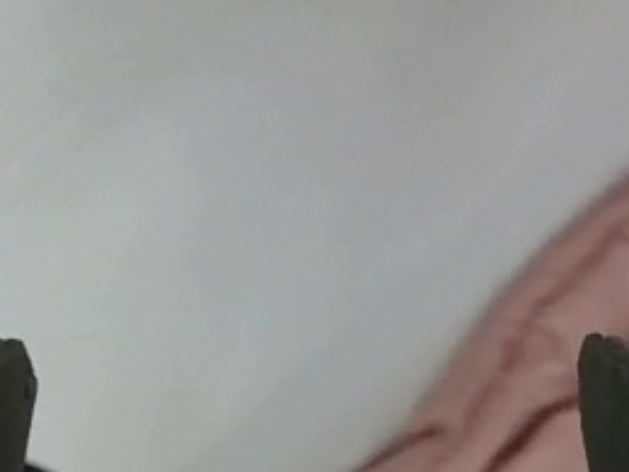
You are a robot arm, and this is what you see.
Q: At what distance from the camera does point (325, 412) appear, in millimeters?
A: about 377 millimeters
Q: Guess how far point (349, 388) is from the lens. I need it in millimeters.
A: about 373 millimeters
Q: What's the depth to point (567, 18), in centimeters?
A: about 30.3 centimeters
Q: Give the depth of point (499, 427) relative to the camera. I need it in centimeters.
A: about 38.5 centimeters
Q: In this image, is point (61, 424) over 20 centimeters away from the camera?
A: yep
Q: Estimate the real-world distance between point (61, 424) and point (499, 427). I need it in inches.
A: about 6.2 inches
